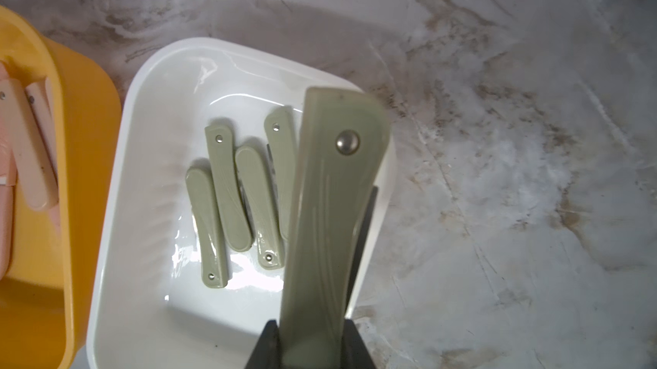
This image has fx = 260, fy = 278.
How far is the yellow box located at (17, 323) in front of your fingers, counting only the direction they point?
3.6 inches
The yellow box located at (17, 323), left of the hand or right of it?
Left
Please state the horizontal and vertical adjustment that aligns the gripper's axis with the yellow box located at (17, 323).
10.4 inches left, 4.6 inches down
